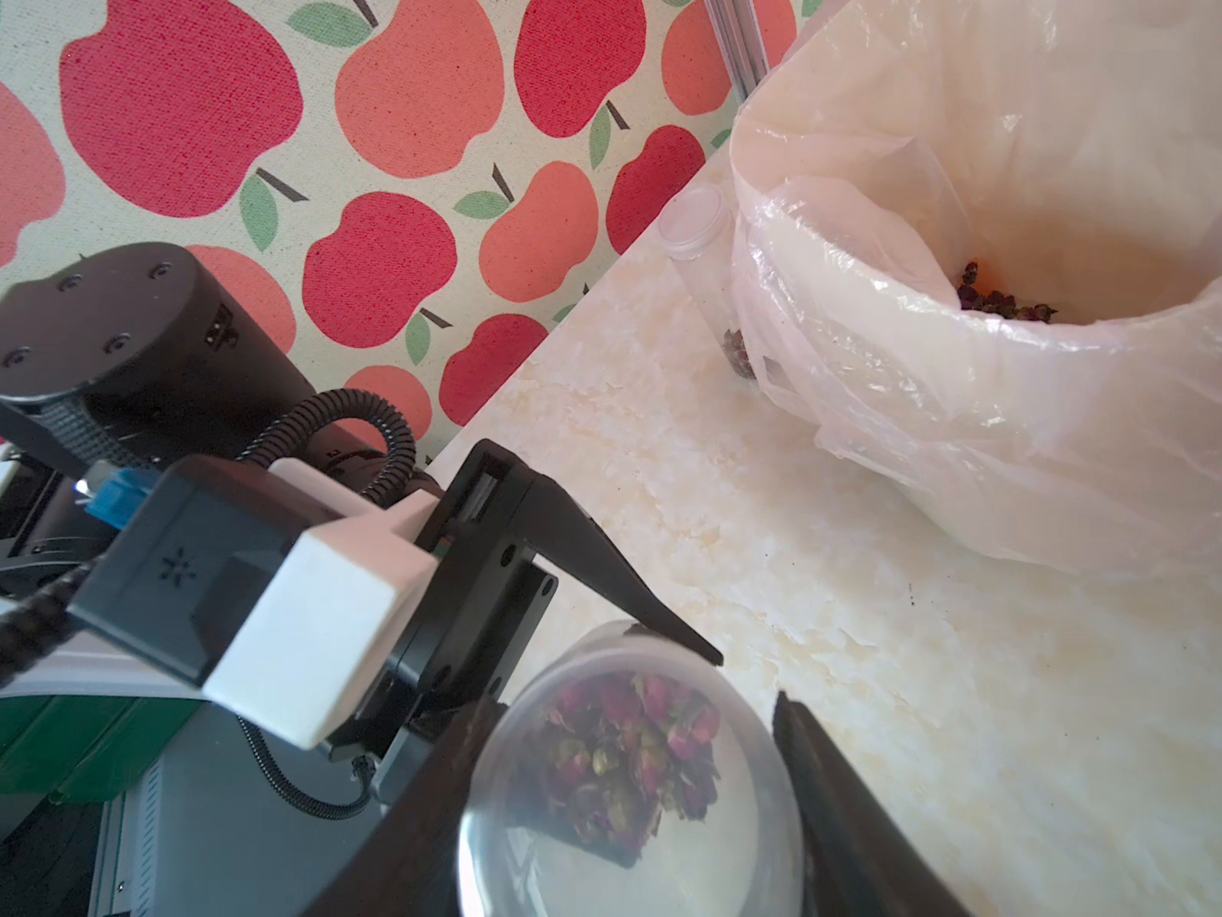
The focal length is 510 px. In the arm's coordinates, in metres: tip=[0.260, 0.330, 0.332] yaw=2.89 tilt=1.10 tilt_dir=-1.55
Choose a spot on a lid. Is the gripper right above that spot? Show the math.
Lid: at (693, 221)
Where the gripper would land: (861, 782)
Gap right in the image ≈ -0.020 m
Gap up in the image ≈ 0.322 m
Image right, in the arm's axes = (cos(yaw), sin(yaw)) = (cos(2.89), sin(2.89)) = (-0.969, 0.249)
Image up, in the arm's axes = (-sin(yaw), cos(yaw)) = (-0.249, -0.969)
Move = gap right * image right + gap up * image up = -0.020 * (-0.969, 0.249) + 0.322 * (-0.249, -0.969) = (-0.061, -0.317) m
New position = tip + move = (0.260, 0.330) + (-0.061, -0.317) = (0.199, 0.013) m
Distance to move = sqrt((-0.061)^2 + (-0.317)^2) = 0.323 m
Lined up (within 0.02 m)? 0.323 >= 0.02, so no
